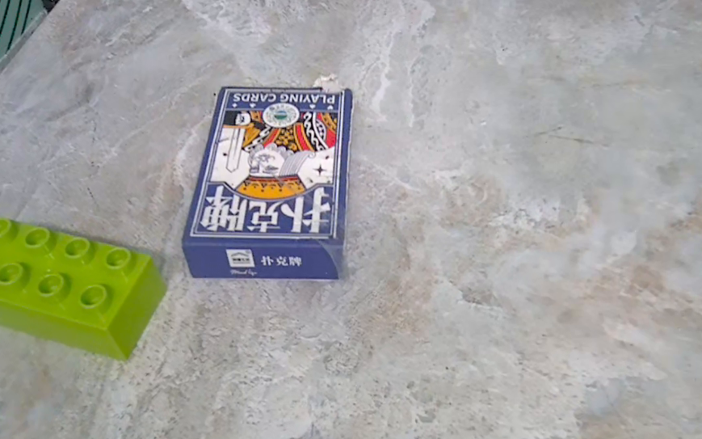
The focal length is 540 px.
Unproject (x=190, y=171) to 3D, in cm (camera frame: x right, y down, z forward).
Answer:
(-7.4, -1.8, 26.2)

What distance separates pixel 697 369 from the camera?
18.4 centimetres

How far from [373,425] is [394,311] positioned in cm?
4.5

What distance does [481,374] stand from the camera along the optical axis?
185mm

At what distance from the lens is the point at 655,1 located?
0.351m

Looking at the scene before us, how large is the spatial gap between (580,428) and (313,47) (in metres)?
0.238

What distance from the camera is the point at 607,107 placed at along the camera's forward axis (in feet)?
0.926

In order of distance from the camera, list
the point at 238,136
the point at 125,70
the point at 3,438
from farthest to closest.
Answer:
1. the point at 125,70
2. the point at 238,136
3. the point at 3,438

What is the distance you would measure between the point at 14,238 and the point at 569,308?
212mm

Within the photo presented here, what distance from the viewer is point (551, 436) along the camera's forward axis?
16.9cm

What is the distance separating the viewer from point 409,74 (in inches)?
12.04

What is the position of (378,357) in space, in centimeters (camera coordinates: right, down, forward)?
(1.0, 4.8, 19.1)

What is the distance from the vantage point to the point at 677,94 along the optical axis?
0.288m

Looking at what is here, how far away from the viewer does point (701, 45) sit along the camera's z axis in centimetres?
31.7

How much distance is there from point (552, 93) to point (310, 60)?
12.9 centimetres

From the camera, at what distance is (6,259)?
20.5cm

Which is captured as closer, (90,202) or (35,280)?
(35,280)

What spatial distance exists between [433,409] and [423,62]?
0.193 meters

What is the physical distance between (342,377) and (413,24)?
220 millimetres

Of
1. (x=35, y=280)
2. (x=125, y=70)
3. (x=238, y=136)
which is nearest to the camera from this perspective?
(x=35, y=280)

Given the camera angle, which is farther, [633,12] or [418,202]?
[633,12]

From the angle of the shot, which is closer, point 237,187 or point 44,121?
point 237,187

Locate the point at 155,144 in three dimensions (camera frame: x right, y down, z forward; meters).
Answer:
(-0.095, -0.031, 0.277)
